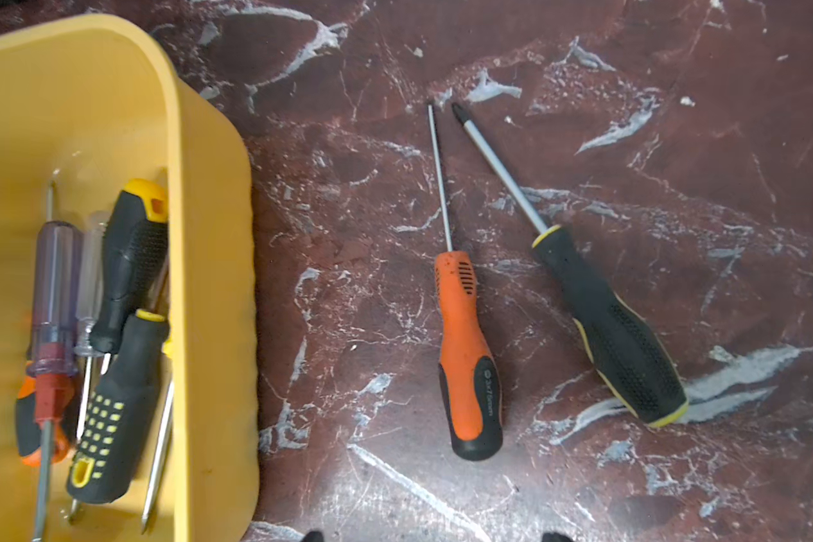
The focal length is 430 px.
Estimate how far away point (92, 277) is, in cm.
24.6
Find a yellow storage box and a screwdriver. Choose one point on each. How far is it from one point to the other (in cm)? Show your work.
Yellow storage box: at (67, 96), depth ≈ 22.2 cm
Screwdriver: at (628, 355), depth ≈ 16.5 cm
Offset across the image ≈ 28.8 cm
Depth offset = 22.2 - 16.5 = 5.7 cm
Straight-line distance = √(offset across the image² + depth offset²) = √(28.8² + 5.7²) = 29.4 cm
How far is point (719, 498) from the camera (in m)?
0.18
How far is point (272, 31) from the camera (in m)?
0.23
